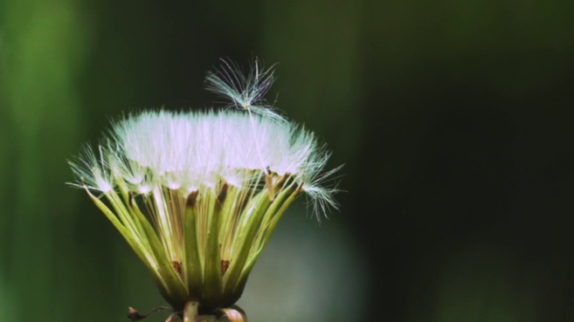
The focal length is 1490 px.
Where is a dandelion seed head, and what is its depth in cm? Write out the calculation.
Location: (205, 186)
Endpoints: (118, 230), (310, 134)
Apparent span = √((310 - 118)² + (230 - 134)²) = 215 px
Actual span ≈ 2.4 cm
Distance = focal length × actual span / apparent span = 1490 × 2.4 / 215 = 16.6 cm
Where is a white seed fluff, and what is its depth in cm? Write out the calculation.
Location: (203, 154)
Endpoints: (73, 163), (328, 154)
Apparent span = √((328 - 73)² + (163 - 154)²) = 255 px
Actual span ≈ 2.8 cm
Distance = focal length × actual span / apparent span = 1490 × 2.8 / 255 = 16.4 cm
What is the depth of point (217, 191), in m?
0.160
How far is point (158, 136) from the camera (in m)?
0.166
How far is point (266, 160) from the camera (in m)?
0.166
